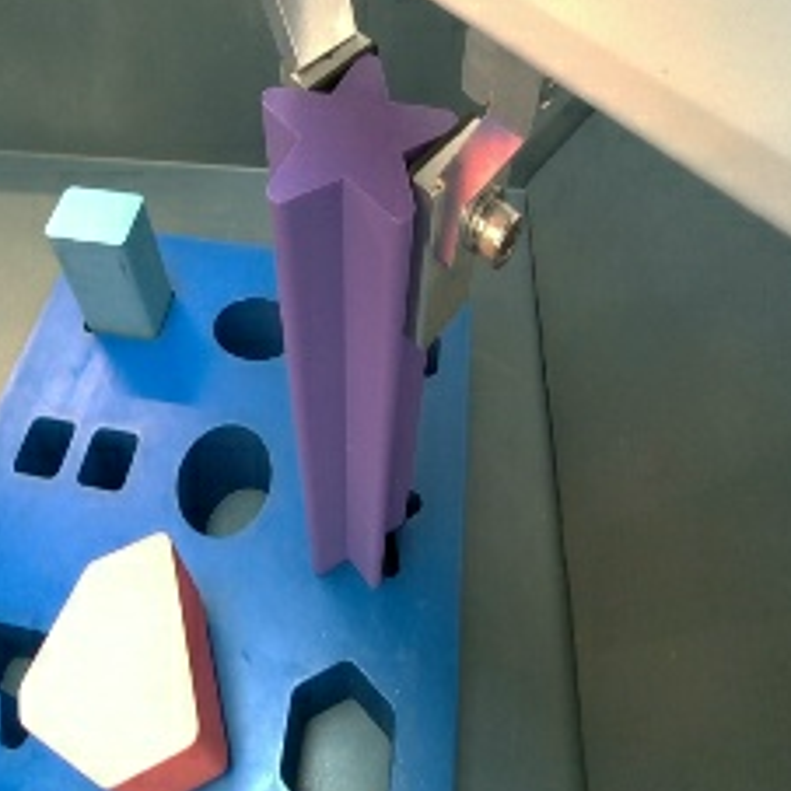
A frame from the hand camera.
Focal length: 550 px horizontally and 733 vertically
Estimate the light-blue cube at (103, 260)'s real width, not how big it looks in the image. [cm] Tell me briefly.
In reality, the light-blue cube at (103, 260) is 4.1 centimeters wide.
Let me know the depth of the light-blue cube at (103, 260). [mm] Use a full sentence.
Looking through the camera, the light-blue cube at (103, 260) is about 252 millimeters away.
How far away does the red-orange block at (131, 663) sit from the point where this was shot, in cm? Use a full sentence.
From where the picture was taken, the red-orange block at (131, 663) is about 16.3 centimeters away.
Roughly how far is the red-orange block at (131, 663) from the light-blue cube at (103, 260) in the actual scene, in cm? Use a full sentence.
The direct distance between the red-orange block at (131, 663) and the light-blue cube at (103, 260) works out to 14.6 centimeters.
